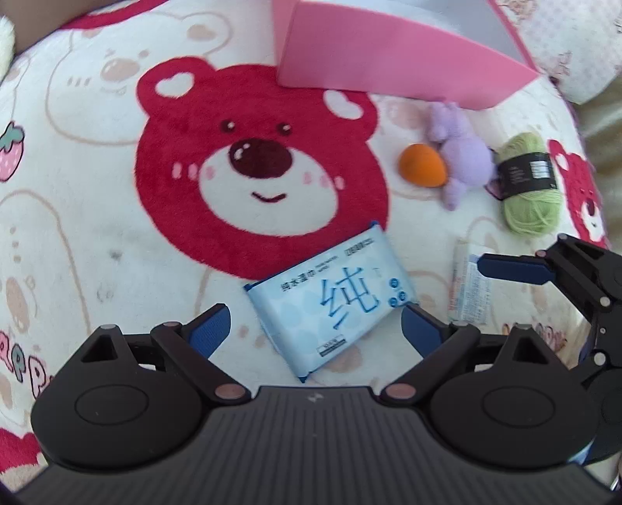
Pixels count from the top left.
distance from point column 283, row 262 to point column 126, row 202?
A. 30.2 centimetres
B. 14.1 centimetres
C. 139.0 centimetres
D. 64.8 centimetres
B
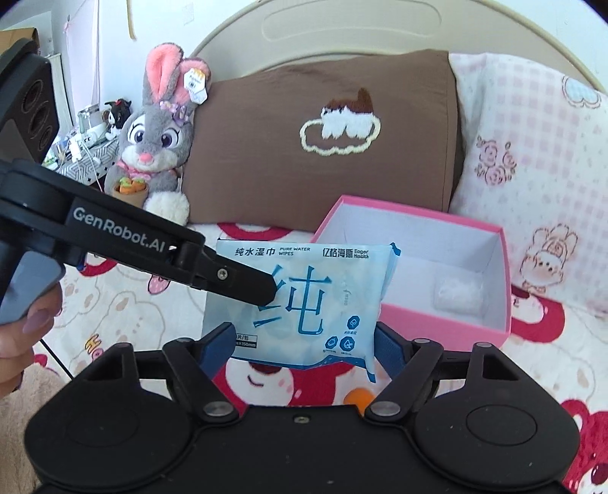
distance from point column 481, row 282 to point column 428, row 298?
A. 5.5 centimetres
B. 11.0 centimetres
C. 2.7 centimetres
B
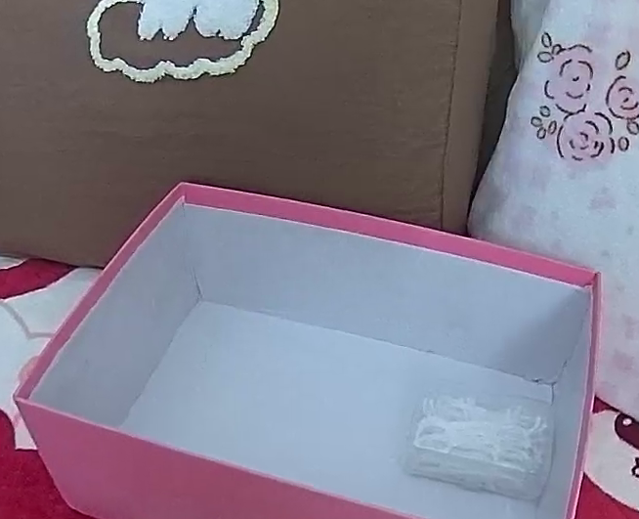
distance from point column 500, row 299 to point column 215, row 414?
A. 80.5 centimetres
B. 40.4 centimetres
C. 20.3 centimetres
C
